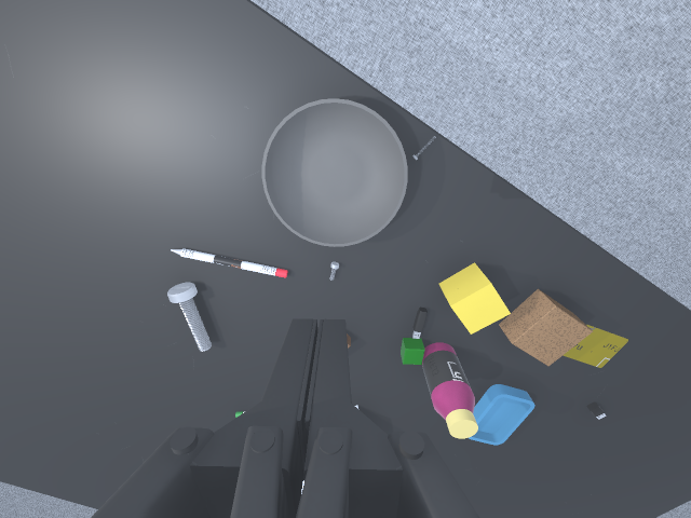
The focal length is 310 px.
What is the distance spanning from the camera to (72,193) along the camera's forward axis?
13.06 inches

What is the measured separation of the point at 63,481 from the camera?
0.565m

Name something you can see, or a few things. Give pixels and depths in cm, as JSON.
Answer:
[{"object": "pen", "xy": [231, 262], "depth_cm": 35.6}, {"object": "bolt", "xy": [423, 148], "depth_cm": 30.4}, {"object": "plug", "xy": [419, 322], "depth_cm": 38.6}, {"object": "block", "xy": [412, 351], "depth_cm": 39.2}, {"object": "bottle", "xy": [449, 390], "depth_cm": 34.7}, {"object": "cube", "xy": [473, 298], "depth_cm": 32.8}]

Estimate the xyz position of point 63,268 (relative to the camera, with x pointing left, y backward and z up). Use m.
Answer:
(0.337, -0.372, -0.011)

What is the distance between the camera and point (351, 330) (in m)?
0.408

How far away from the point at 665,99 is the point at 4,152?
154.2 centimetres

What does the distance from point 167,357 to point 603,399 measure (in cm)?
63.0

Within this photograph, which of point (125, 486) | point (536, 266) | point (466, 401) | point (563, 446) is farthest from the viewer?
point (563, 446)

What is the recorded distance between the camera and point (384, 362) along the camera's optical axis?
431 millimetres

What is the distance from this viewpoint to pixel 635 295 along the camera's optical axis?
0.379 m

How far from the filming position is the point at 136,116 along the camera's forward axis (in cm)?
29.8

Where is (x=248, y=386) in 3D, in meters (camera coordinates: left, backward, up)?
(0.141, -0.454, -0.187)

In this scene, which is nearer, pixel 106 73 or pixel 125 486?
pixel 125 486

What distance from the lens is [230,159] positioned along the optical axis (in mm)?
315

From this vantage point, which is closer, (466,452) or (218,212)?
(218,212)

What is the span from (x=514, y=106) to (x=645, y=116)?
421 mm

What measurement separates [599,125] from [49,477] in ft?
5.395

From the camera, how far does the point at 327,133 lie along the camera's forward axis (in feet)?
0.976
